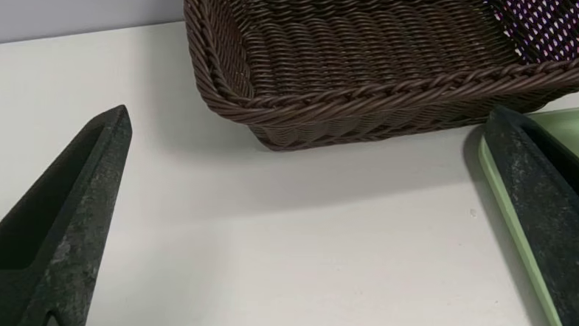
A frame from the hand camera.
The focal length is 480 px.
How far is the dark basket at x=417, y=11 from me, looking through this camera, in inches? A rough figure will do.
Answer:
17 inches
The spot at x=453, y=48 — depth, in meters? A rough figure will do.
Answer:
0.41 meters
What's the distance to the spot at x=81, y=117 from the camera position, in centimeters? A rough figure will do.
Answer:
39 centimeters
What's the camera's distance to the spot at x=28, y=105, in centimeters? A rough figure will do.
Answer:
39 centimeters
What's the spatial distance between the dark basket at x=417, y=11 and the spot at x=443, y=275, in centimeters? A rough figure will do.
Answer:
24 centimeters
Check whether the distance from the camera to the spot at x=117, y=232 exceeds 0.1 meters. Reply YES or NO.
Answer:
YES
